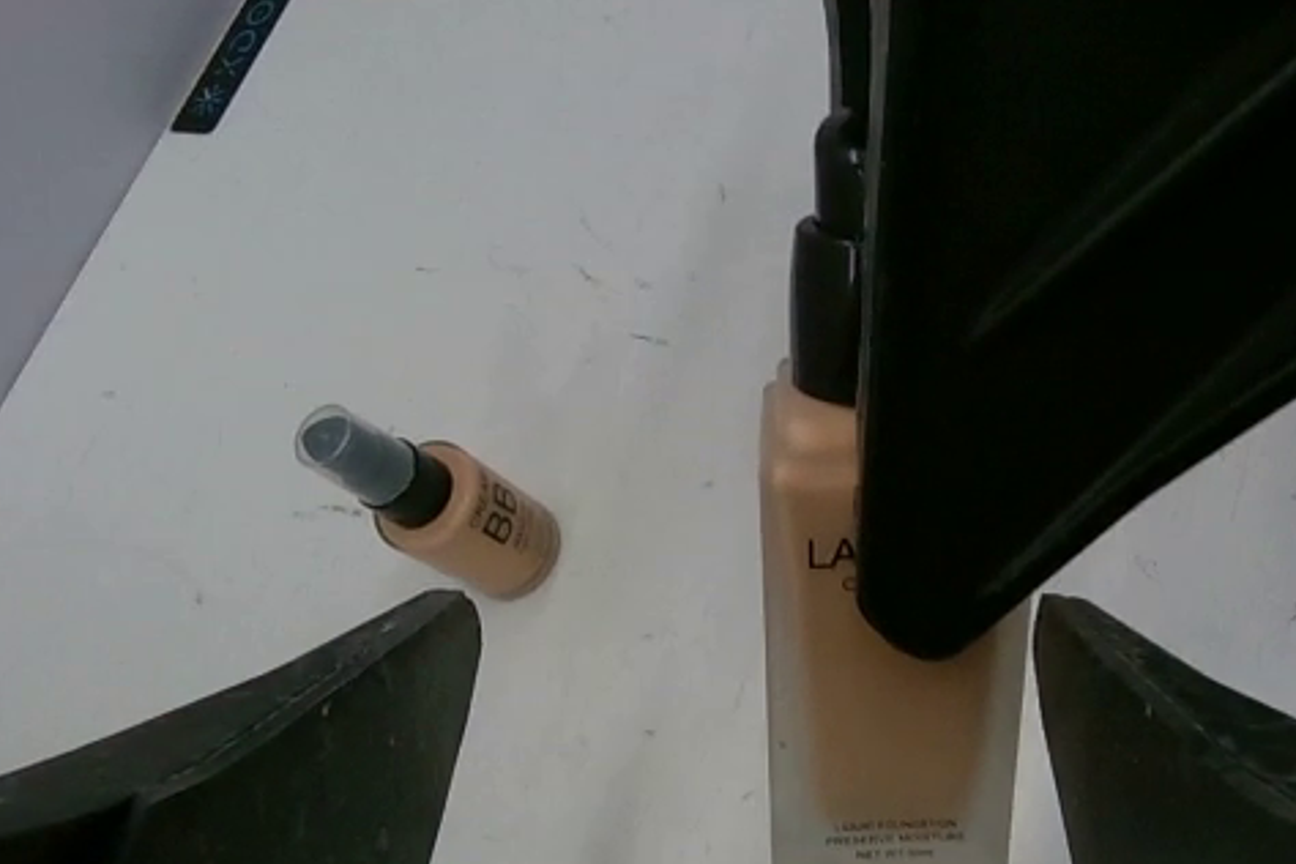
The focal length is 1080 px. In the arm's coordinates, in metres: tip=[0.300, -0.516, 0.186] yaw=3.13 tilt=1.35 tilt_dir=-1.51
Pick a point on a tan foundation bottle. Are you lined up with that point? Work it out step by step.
Tan foundation bottle: at (460, 518)
Spot straight below the gripper: (965, 812)
Offset right in the picture ≈ -0.134 m
Offset up in the picture ≈ 0.083 m
Picture right, in the arm's axes = (cos(yaw), sin(yaw)) = (cos(3.13), sin(3.13)) = (-1.000, 0.012)
Picture up, in the arm's axes = (-sin(yaw), cos(yaw)) = (-0.012, -1.000)
Move = offset right × picture right + offset up × picture up = -0.134 × (-1.000, 0.012) + 0.083 × (-0.012, -1.000) = (0.133, -0.085) m
Goal = tip + move = (0.300, -0.516) + (0.133, -0.085) = (0.433, -0.601) m
Distance to move = √(0.133² + (-0.085)²) = 0.158 m
Lined up (within 0.02 m)? 0.158 ≥ 0.02, so no
